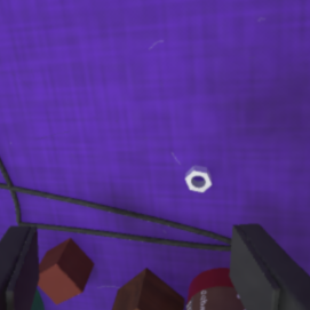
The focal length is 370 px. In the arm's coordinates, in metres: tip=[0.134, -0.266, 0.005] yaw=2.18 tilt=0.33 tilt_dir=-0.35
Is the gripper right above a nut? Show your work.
Nut: pixel (198, 184)
Where the gripper would land: (161, 157)
Offset right in the image ~ 0.022 m
Offset up in the image ~ -0.012 m
Image right, in the arm's axes = (cos(yaw), sin(yaw)) = (cos(2.18), sin(2.18)) = (-0.572, 0.820)
Image up, in the arm's axes = (-sin(yaw), cos(yaw)) = (-0.820, -0.572)
Move = offset right * image right + offset up * image up = 0.022 * (-0.572, 0.820) + (-0.012) * (-0.820, -0.572) = (-0.003, 0.025) m
Goal = tip + move = (0.134, -0.266) + (-0.003, 0.025) = (0.131, -0.241) m
Distance to move = sqrt((-0.003)**2 + 0.025**2) = 0.025 m
Lined up (within 0.02 m)? 0.025 >= 0.02, so no
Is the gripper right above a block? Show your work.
Block: pixel (146, 300)
Where the gripper would land: (161, 157)
Offset right in the image ~ -0.001 m
Offset up in the image ~ -0.089 m
Image right, in the arm's axes = (cos(yaw), sin(yaw)) = (cos(2.18), sin(2.18)) = (-0.572, 0.820)
Image up, in the arm's axes = (-sin(yaw), cos(yaw)) = (-0.820, -0.572)
Move = offset right * image right + offset up * image up = -0.001 * (-0.572, 0.820) + (-0.089) * (-0.820, -0.572) = (0.074, 0.050) m
Goal = tip + move = (0.134, -0.266) + (0.074, 0.050) = (0.208, -0.216) m
Distance to move = sqrt(0.074**2 + 0.050**2) = 0.089 m
Lined up (within 0.02 m)? 0.089 >= 0.02, so no
